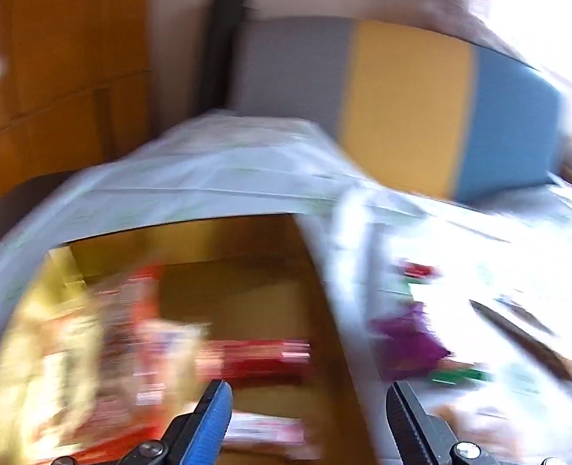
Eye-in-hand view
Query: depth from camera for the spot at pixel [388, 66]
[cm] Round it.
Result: 87cm.
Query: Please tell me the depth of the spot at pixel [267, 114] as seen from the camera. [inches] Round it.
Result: 40in.
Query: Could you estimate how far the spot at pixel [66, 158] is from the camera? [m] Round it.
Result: 0.90m.
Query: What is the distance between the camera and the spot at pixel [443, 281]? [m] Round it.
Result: 0.32m.
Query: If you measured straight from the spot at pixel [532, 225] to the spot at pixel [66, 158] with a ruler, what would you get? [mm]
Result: 1479mm.
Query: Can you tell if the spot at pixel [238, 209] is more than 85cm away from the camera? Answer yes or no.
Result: No.
